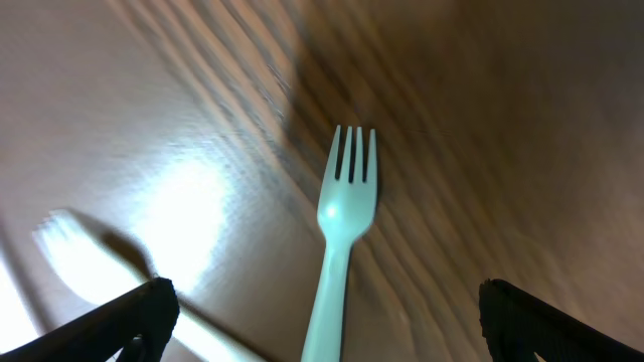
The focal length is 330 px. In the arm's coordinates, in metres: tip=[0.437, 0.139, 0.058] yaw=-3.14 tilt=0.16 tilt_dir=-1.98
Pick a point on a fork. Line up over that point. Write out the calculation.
Fork: pixel (347, 197)
Spot straight below the gripper: (314, 211)
Offset right in the picture ≈ 0.015 m
Offset up in the picture ≈ 0.009 m
Picture right, in the arm's axes = (cos(yaw), sin(yaw)) = (cos(-3.14), sin(-3.14)) = (-1.000, -0.002)
Picture up, in the arm's axes = (-sin(yaw), cos(yaw)) = (0.002, -1.000)
Move = offset right * picture right + offset up * picture up = 0.015 * (-1.000, -0.002) + 0.009 * (0.002, -1.000) = (-0.015, -0.009) m
Target = tip + move = (0.437, 0.139) + (-0.015, -0.009) = (0.422, 0.130) m
Distance to move = sqrt((-0.015)^2 + (-0.009)^2) = 0.017 m
Already lined up (within 0.02 m)? 0.017 < 0.02, so yes
